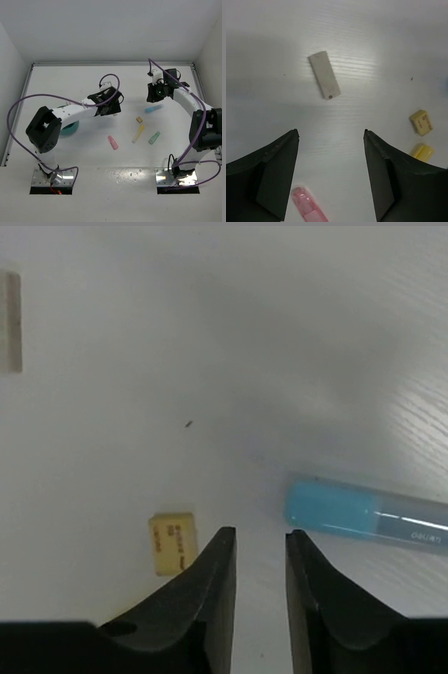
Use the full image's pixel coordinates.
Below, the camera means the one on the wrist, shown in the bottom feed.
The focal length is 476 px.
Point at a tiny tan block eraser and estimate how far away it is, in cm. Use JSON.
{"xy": [172, 542], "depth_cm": 25.6}
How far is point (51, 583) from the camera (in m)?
0.289
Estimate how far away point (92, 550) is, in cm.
27.9
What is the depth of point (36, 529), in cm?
28.4
